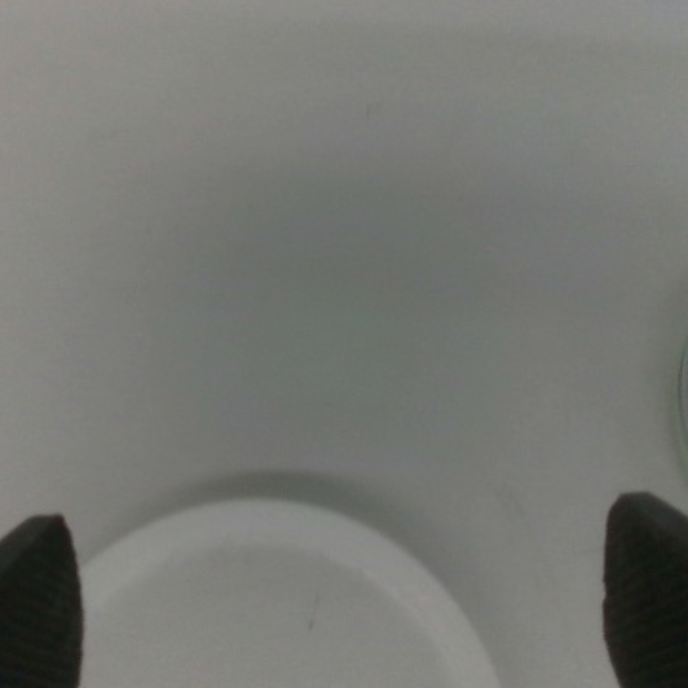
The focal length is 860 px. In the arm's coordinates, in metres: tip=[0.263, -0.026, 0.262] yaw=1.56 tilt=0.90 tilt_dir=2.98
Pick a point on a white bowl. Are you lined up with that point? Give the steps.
White bowl: pixel (281, 612)
Going straight down, the gripper lands: below the image
Error right in the image ≈ 0.020 m
Error up in the image ≈ 0.048 m
Image right, in the arm's axes = (cos(yaw), sin(yaw)) = (cos(1.56), sin(1.56)) = (0.011, 1.000)
Image up, in the arm's axes = (-sin(yaw), cos(yaw)) = (-1.000, 0.011)
Move = error right × image right + error up × image up = 0.020 × (0.011, 1.000) + 0.048 × (-1.000, 0.011) = (-0.048, 0.021) m
New position = tip + move = (0.263, -0.026) + (-0.048, 0.021) = (0.215, -0.005) m
Distance to move = √((-0.048)² + 0.021²) = 0.052 m
Lined up (within 0.02 m)? 0.052 ≥ 0.02, so no
